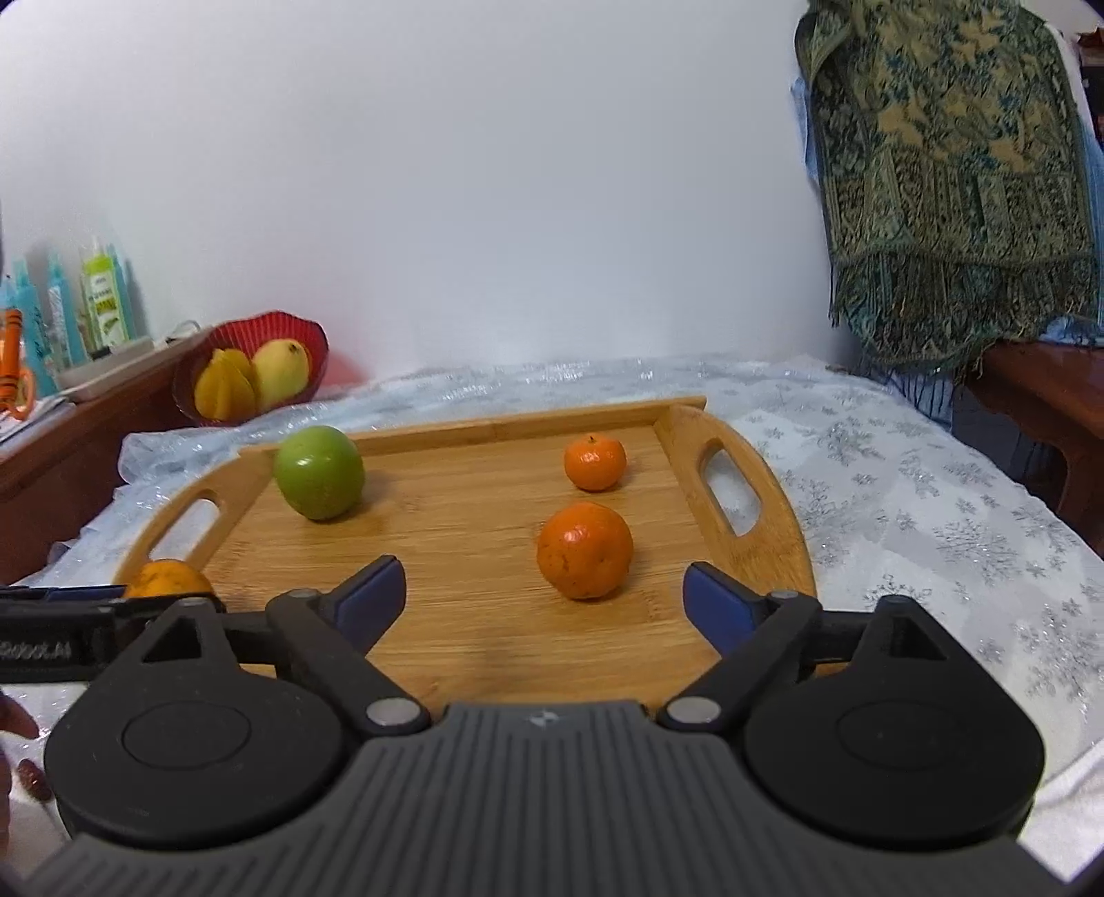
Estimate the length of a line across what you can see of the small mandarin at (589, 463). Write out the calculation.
True size ≈ 3.7 cm
Edge pixels: (564, 463), (627, 463)
Size in pixels = 627 - 564 = 63 px
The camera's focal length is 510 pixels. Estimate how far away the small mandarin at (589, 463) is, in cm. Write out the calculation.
Depth = focal length · true size / size in pixels = 510 · 3.7 / 63 = 30.0 cm
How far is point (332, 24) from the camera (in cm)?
51.1
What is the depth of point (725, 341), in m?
0.696
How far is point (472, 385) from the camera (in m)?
0.564
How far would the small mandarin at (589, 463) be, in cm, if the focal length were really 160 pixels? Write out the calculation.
Depth = focal length · true size / size in pixels = 160 · 3.7 / 63 = 9.4 cm
